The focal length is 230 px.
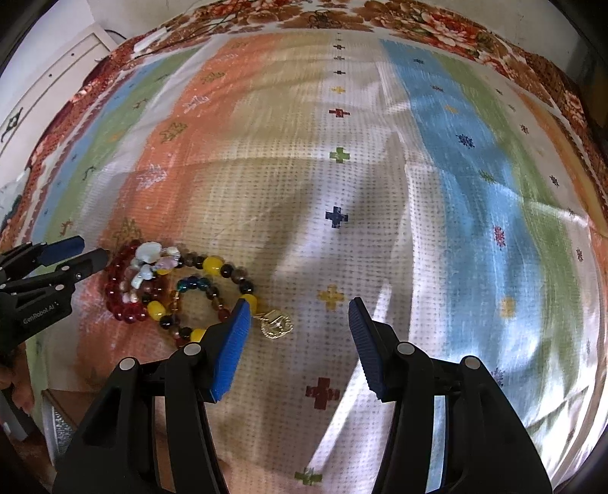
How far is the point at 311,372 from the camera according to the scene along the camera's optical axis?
0.122 m

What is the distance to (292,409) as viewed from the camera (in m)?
0.113

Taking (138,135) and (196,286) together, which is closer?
(196,286)

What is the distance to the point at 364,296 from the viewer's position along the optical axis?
13.6cm

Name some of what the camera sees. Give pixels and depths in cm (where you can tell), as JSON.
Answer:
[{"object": "box", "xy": [72, 407]}, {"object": "gold pendant", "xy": [276, 324], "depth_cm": 13.5}]

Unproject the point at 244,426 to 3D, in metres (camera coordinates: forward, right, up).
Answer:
(0.110, -0.036, -0.109)

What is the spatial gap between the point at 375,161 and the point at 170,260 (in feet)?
0.562

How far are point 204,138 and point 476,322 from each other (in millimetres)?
286

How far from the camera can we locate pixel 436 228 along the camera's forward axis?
5.79 inches

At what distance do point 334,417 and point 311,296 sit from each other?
0.076m

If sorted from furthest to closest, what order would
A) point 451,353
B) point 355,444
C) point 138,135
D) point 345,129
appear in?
point 138,135
point 345,129
point 451,353
point 355,444

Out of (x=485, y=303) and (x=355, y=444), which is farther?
(x=485, y=303)

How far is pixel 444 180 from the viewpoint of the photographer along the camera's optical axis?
0.528 feet

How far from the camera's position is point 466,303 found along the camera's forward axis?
5.07 inches

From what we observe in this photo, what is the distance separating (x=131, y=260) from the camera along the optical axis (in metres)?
0.149

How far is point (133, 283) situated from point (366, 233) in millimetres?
168

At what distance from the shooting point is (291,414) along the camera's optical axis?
112 millimetres

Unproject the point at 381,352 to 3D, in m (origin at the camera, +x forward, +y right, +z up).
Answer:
(0.076, 0.029, -0.038)
